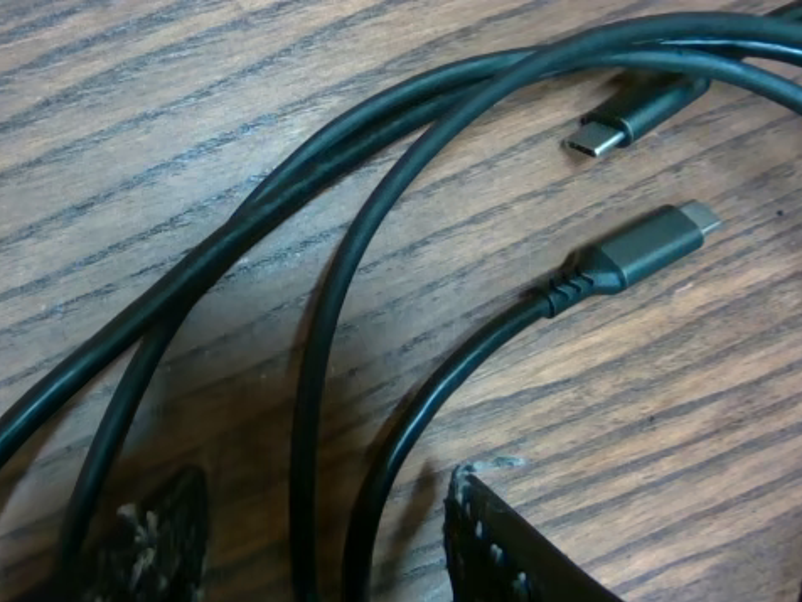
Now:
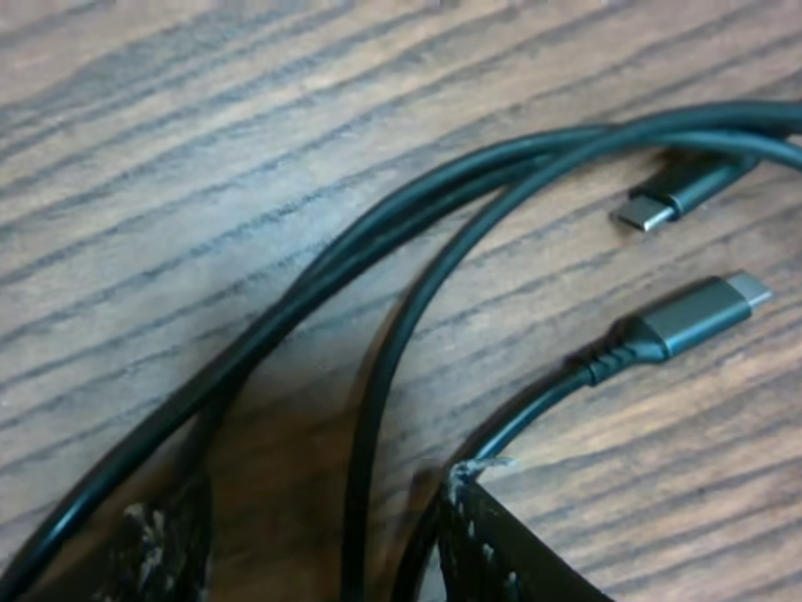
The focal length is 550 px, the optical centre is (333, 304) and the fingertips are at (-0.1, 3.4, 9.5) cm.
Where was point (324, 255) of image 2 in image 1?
[265, 185]
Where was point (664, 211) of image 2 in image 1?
[615, 136]
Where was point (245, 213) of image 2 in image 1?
[179, 142]
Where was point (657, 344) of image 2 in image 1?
[615, 274]
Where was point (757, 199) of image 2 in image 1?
[707, 127]
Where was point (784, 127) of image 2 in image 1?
[737, 44]
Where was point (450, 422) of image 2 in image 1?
[401, 356]
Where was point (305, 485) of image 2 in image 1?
[252, 424]
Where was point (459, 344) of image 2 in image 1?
[409, 277]
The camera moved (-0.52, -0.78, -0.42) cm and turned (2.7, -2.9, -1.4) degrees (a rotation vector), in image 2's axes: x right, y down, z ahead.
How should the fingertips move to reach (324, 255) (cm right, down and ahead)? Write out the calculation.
Match in image 1: (265, 185)
Lens distortion: small
With the camera's turn undone = (265, 185) rotated by (-2.7, 2.9, 1.4) degrees = (296, 211)
Disparity in y = 211 - 255 = -44 px
Pixels from centre = 211 - 304 = -93 px
Depth = (focal length * move down - pixels from centre * move ahead) / disparity = (550 * (-0.78) - (-93) * (-0.42)) / (-44) = (-429 - 39.06) / (-44) = -468.06 / (-44) = 10.6 cm
Right of the camera = (x - centre x) * depth / focal length = (324 - 333) * 10.6 / 550 = -0.2 cm
Down from the camera = (y - centre y) * depth / focal length = (255 - 304) * 10.6 / 550 = -0.9 cm
Offset = (right, down, depth) - fingertips = (-0.2, -0.9, 10.6) - (-0.1, 3.4, 9.5) = (-0.1, -4.3, 1.1) cm
Between the fingers? no
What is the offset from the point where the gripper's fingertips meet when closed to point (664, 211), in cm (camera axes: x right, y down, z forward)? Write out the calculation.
Match in image 1: (615, 136)
Lens distortion: small
With the camera's turn undone = (615, 136) rotated by (-2.7, 2.9, 1.4) degrees = (651, 167)
Disparity in y = 167 - 211 = -44 px
Pixels from centre = 167 - 304 = -137 px
Depth = (focal length * move down - pixels from centre * move ahead) / disparity = (550 * (-0.78) - (-137) * (-0.42)) / (-44) = (-429 - 57.54) / (-44) = -486.54 / (-44) = 11.1 cm
Right of the camera = (x - centre x) * depth / focal length = (664 - 333) * 11.1 / 550 = 6.7 cm
Down from the camera = (y - centre y) * depth / focal length = (211 - 304) * 11.1 / 550 = -1.9 cm
Offset = (right, down, depth) - fingertips = (6.7, -1.9, 11.1) - (-0.1, 3.4, 9.5) = (6.8, -5.3, 1.6) cm
Between the fingers? no
